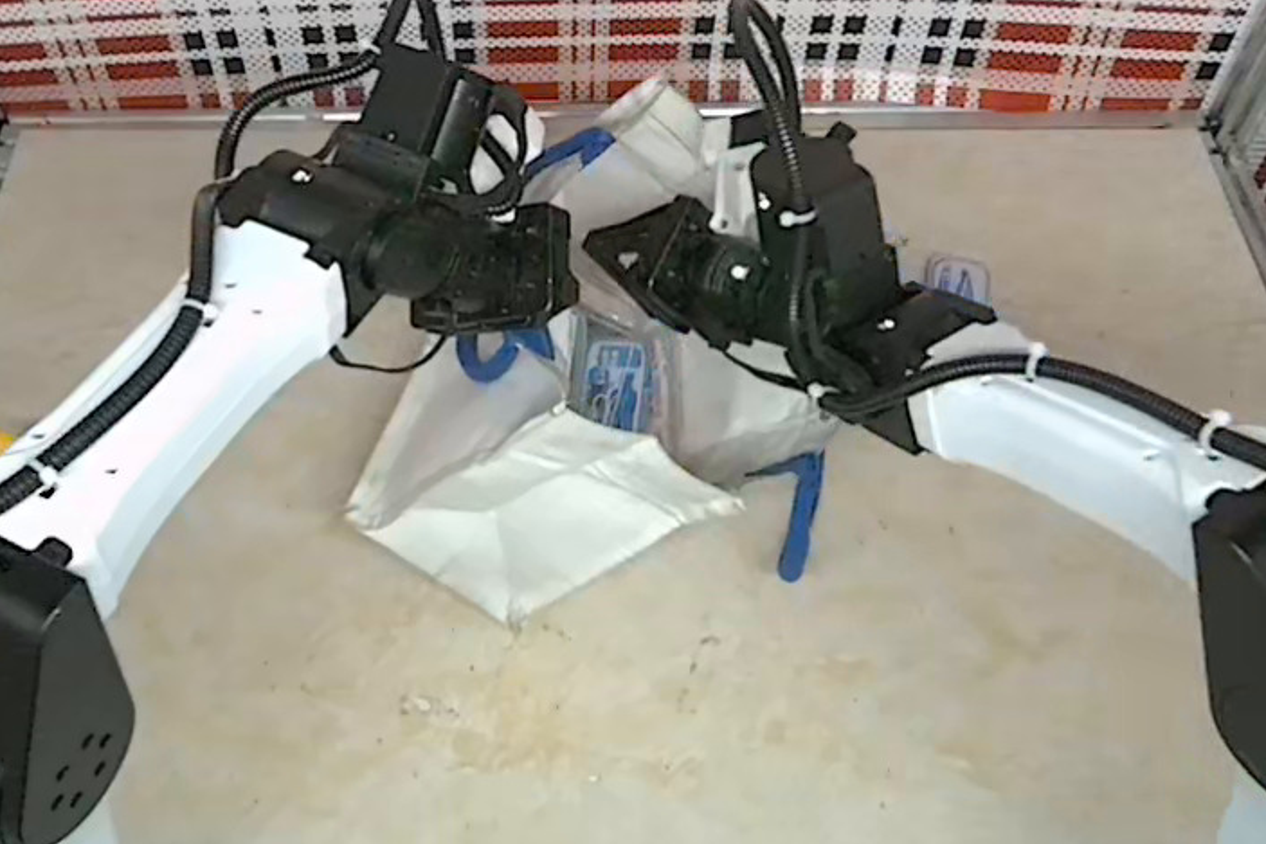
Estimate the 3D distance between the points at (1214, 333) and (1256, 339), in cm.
3.7
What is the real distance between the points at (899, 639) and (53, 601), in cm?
64.8
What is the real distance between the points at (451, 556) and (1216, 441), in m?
0.517
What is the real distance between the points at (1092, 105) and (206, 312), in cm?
98.7
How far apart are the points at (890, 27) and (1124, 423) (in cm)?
72.4
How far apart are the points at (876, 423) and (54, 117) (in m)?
0.897
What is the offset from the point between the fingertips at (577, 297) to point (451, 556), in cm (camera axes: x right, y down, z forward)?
-8.5, 17.9, 5.6
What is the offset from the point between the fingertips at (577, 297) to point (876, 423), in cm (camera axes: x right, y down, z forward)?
15.3, 6.0, -15.5
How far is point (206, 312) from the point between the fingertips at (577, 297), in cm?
33.3
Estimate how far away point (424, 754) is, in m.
0.868
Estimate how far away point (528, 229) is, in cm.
75.0
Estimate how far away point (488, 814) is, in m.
0.843
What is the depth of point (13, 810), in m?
0.469
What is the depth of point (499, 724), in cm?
88.3
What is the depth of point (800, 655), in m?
0.909
